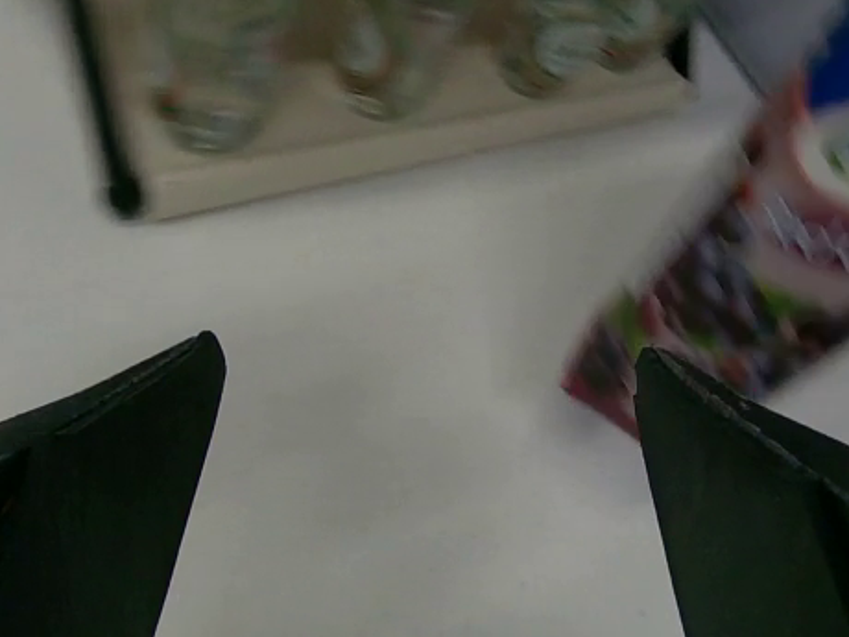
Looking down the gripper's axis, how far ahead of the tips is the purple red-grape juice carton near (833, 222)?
7 cm
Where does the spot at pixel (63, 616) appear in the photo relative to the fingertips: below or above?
below
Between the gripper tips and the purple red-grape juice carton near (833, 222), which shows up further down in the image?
the gripper tips
